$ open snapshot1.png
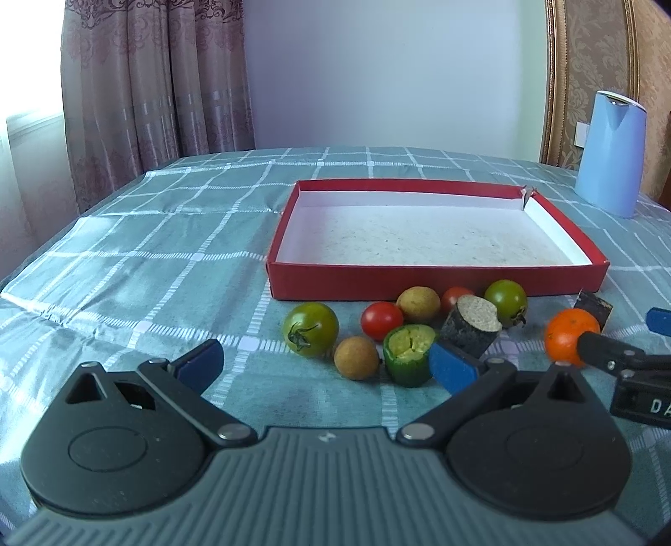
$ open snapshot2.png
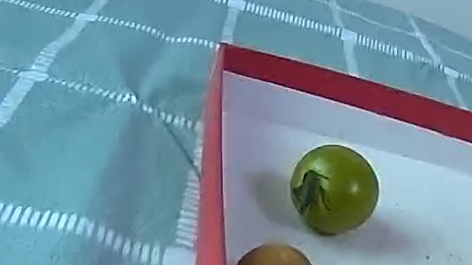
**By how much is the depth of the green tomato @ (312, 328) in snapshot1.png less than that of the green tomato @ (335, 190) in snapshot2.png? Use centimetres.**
6 cm

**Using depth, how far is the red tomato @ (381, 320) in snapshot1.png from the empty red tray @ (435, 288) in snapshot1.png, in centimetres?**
6 cm

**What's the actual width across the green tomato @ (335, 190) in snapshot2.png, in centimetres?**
4 cm

